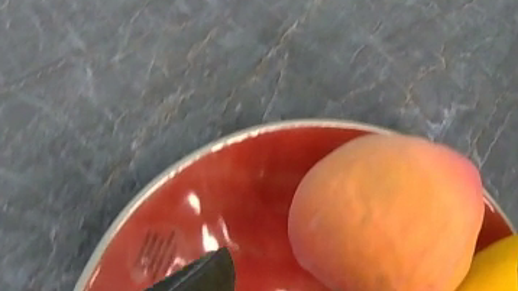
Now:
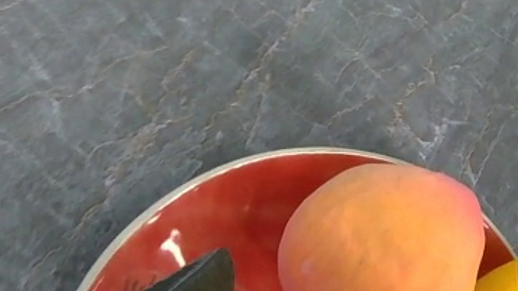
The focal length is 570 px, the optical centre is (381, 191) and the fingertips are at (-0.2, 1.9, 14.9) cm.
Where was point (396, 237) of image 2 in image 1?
[398, 199]
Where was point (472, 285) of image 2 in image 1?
[471, 250]
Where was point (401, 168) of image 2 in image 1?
[407, 139]
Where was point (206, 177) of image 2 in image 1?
[223, 142]
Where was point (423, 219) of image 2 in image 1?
[424, 184]
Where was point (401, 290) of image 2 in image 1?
[401, 247]
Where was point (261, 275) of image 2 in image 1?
[272, 239]
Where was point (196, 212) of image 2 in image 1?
[213, 174]
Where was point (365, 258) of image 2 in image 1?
[368, 216]
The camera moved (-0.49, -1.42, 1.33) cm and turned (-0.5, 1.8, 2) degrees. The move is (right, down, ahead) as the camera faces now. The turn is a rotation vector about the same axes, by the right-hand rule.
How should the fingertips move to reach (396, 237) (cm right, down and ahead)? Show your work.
Match in image 1: (398, 199)
Lens distortion: small
With the camera's turn undone = (398, 199) rotated by (0.5, -1.8, -2) degrees = (380, 194)
Parallax in y = 194 - 237 = -43 px
Pixels from centre = 194 - 191 = 3 px
Depth = (focal length * move down - pixels from centre * move ahead) / parallax = (570 * (-1.42) - 3 * 1.33) / (-43) = (-809.4 - 3.99) / (-43) = -813.39 / (-43) = 18.9 cm
Right of the camera = (x - centre x) * depth / focal length = (396 - 381) * 18.9 / 570 = 0.5 cm
Down from the camera = (y - centre y) * depth / focal length = (237 - 191) * 18.9 / 570 = 1.5 cm
From the fingertips = (right, down, depth) - fingertips = (0.5, 1.5, 18.9) - (-0.2, 1.9, 14.9) = (0.7, -0.4, 4.0) cm
Between the fingers? no
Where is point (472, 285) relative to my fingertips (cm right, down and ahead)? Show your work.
Match in image 1: (471, 250)
Lens distortion: small
With the camera's turn undone = (471, 250) rotated by (0.5, -1.8, -2) degrees = (455, 242)
Parallax in y = 242 - 285 = -43 px
Pixels from centre = 242 - 191 = 51 px
Depth = (focal length * move down - pixels from centre * move ahead) / parallax = (570 * (-1.42) - 51 * 1.33) / (-43) = (-809.4 - 67.83) / (-43) = -877.23 / (-43) = 20.4 cm
Right of the camera = (x - centre x) * depth / focal length = (472 - 381) * 20.4 / 570 = 3.3 cm
Down from the camera = (y - centre y) * depth / focal length = (285 - 191) * 20.4 / 570 = 3.4 cm
From the fingertips = (right, down, depth) - fingertips = (3.3, 3.4, 20.4) - (-0.2, 1.9, 14.9) = (3.5, 1.5, 5.5) cm
Between the fingers? no
